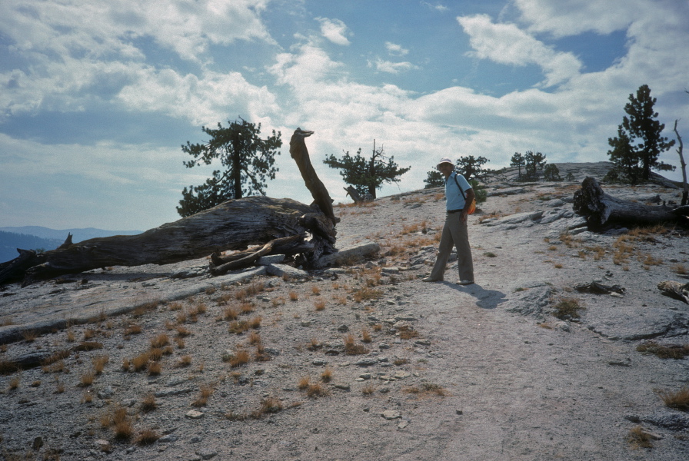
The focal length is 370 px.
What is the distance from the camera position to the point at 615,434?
3.84 m

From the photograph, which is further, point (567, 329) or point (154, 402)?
point (567, 329)

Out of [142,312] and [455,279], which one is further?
[455,279]

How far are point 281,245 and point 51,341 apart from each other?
282 inches

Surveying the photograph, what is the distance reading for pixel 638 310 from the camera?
7.00 m

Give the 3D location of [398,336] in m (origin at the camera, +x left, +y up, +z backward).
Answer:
(-0.97, -1.89, -6.65)

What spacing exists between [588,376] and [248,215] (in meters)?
12.1

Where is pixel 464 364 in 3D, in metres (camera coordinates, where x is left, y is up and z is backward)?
(-1.78, -1.99, -5.50)

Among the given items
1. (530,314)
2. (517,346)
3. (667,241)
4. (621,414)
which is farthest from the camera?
(667,241)

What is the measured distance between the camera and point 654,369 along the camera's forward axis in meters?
5.23

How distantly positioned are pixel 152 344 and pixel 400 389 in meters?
4.21

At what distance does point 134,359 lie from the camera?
18.2ft

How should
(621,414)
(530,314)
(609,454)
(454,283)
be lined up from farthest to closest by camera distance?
(454,283)
(530,314)
(621,414)
(609,454)

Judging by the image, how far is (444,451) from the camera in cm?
362

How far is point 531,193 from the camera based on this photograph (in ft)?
108

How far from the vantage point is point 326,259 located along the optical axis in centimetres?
1325

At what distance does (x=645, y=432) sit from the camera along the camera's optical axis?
12.6ft

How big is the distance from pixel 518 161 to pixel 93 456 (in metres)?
79.4

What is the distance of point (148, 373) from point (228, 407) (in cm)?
167

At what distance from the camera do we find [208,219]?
13.8m

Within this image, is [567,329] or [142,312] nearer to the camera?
[567,329]

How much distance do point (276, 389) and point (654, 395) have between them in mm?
4706

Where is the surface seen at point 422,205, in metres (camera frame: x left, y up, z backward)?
(-6.19, 1.98, -29.44)
